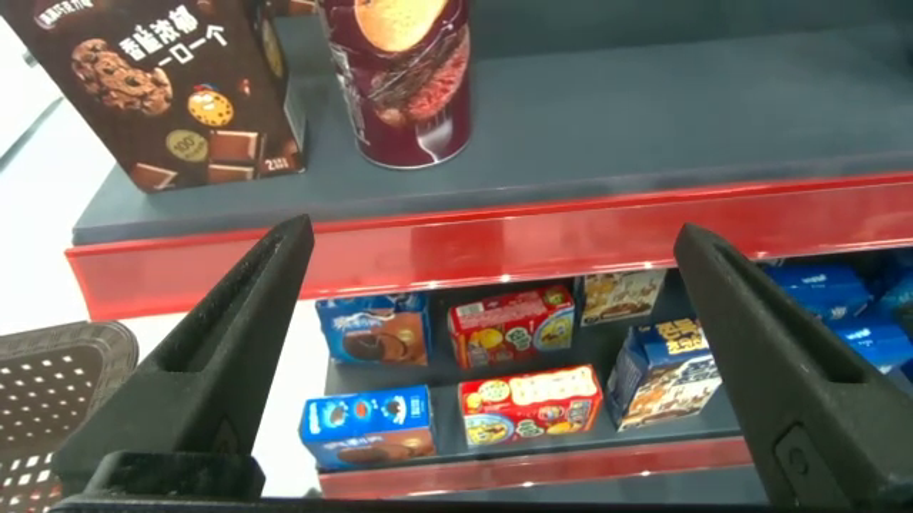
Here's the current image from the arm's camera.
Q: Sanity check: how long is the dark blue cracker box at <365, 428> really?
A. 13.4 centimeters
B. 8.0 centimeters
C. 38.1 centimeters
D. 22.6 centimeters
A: A.
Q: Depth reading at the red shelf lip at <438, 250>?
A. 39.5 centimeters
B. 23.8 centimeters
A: B.
